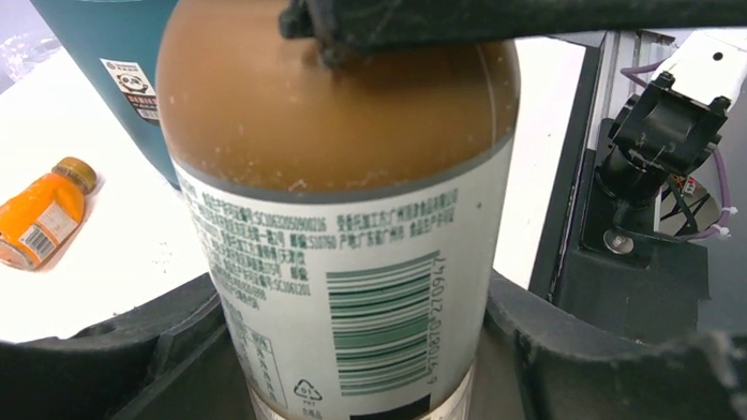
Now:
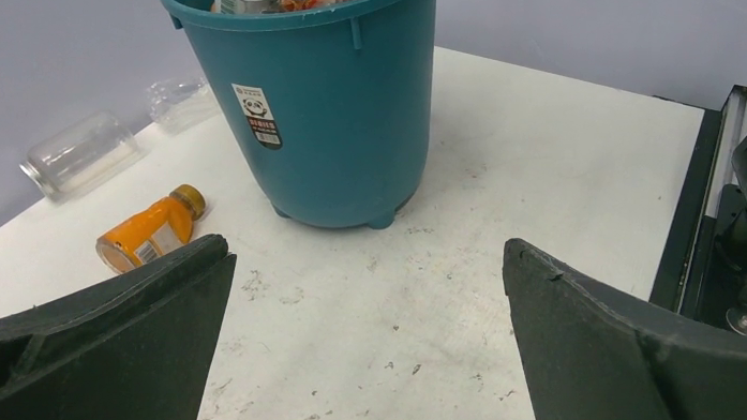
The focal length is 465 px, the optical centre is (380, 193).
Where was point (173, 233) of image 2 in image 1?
[62, 212]
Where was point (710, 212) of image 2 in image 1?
[591, 145]
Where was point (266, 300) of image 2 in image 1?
[179, 272]
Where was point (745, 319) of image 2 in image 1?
[618, 239]
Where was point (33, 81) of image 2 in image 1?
out of view
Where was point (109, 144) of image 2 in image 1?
out of view
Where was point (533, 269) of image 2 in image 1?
on the gripper
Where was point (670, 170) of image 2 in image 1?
[557, 108]
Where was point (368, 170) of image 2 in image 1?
hidden
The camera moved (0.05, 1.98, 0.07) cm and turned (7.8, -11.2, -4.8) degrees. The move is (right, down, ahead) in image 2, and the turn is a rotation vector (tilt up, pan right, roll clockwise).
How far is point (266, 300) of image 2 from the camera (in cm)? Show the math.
In image 1: (179, 272)
Lens distortion: small
Without the rotation = (179, 272) rotated by (-7.8, 11.2, 4.8) degrees = (267, 319)
Disparity in y = 319 - 300 = 19 px
Pixels from centre = 319 - 193 = 126 px
Depth = (focal length · move down - pixels from centre · move ahead) / disparity = (465 · 1.98 - 126 · 0.07) / 19 = (920.7 - 8.82) / 19 = 911.88 / 19 = 48.0 cm
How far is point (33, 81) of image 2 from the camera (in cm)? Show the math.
In image 1: out of view, so can't triangulate
Depth by eye ≈ 57.0 cm
